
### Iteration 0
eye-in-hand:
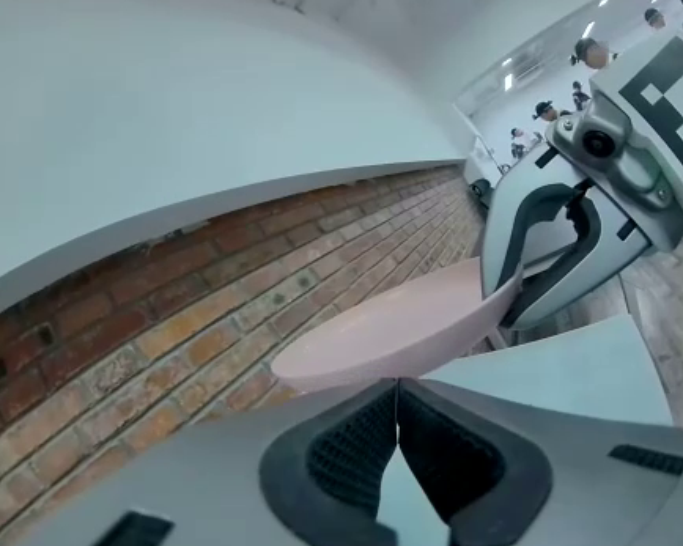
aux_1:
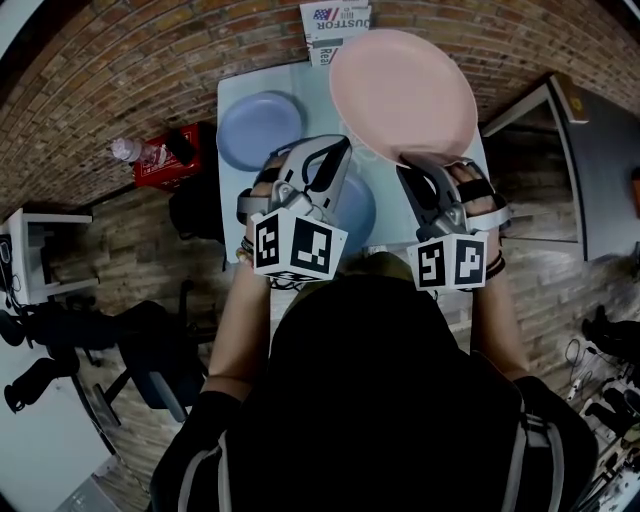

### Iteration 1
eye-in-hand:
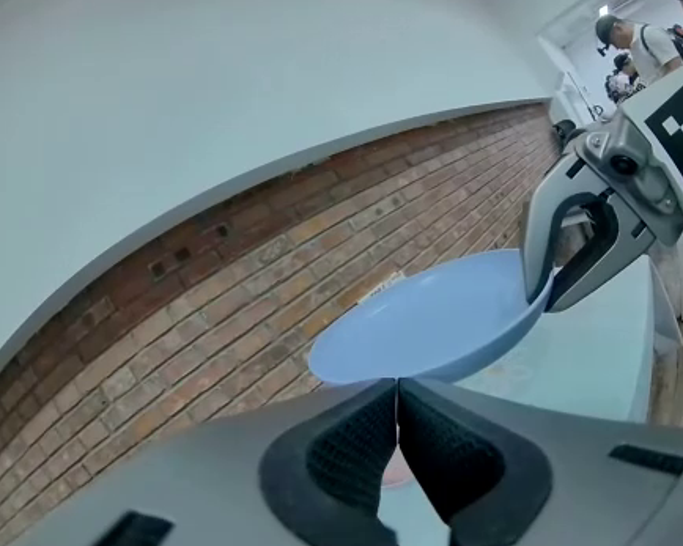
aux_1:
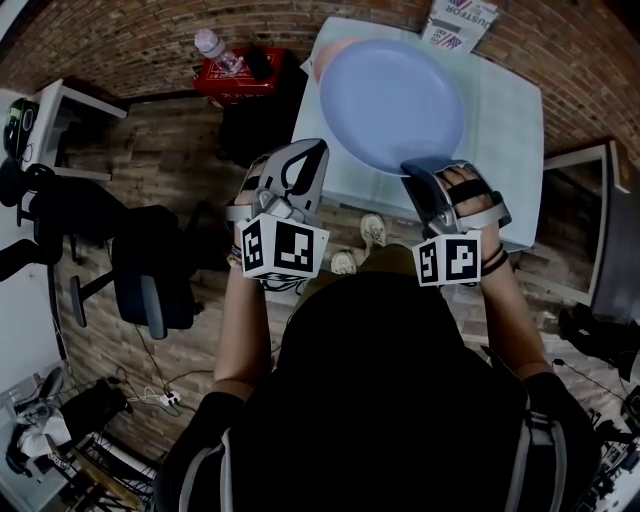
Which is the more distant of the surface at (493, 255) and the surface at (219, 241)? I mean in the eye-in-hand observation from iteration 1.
The surface at (219, 241) is the more distant one.

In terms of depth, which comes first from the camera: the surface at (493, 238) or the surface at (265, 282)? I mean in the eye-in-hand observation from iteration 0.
The surface at (493, 238) is closer.

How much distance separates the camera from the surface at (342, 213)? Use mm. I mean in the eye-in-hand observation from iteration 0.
I'd say 845 millimetres.

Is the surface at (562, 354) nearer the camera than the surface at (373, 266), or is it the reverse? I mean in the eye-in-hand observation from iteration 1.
The surface at (562, 354) is closer to the camera.

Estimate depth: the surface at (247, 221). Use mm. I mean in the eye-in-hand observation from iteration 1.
Around 651 millimetres.

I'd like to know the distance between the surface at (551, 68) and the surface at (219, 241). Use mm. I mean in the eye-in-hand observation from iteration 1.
~3484 millimetres

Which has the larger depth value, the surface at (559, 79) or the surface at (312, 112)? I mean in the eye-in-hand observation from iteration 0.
The surface at (559, 79) lies farther out.

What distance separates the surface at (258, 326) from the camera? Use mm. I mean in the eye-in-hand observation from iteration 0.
It's 532 millimetres away.

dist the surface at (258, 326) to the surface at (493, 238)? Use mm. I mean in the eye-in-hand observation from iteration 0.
Roughly 512 millimetres.

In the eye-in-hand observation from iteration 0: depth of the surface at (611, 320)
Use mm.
I'd estimate 306 millimetres.

